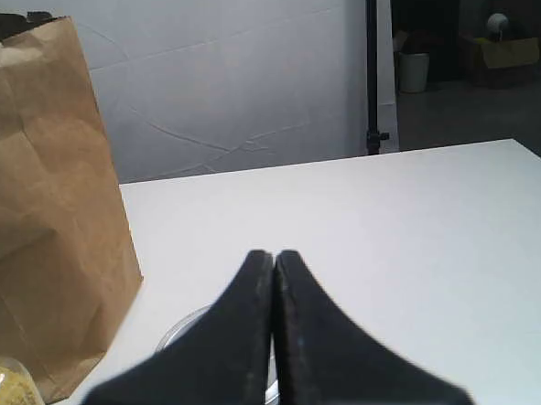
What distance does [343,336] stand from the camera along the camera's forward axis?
76 millimetres

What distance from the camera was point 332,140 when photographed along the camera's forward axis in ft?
3.133

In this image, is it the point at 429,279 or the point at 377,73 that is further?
the point at 377,73

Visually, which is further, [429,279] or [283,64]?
[283,64]

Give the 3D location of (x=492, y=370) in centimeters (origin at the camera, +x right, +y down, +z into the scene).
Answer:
(16.0, 12.1, 33.6)

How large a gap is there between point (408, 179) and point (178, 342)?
1.876 ft

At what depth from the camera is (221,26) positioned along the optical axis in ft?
2.800

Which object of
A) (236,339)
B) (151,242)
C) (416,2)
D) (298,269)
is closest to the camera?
(236,339)

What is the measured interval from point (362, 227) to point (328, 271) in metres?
0.088

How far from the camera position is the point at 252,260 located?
10.8 cm

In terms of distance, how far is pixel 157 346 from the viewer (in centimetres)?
39.2

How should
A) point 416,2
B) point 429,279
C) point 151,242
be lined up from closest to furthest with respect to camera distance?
point 429,279 → point 151,242 → point 416,2

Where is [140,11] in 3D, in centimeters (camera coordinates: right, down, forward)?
(-24.7, -36.4, 84.5)

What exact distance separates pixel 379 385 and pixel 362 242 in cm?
44.1

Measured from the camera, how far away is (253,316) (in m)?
0.083

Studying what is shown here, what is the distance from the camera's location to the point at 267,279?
9.9 centimetres

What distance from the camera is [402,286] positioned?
0.425 m

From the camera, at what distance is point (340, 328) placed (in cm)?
7.9

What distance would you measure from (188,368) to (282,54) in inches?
34.32

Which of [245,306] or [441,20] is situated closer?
[245,306]

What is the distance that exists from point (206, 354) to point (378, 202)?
51.4 cm

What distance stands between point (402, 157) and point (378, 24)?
32.3cm

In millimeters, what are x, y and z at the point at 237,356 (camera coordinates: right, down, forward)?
(-5, 23, 68)
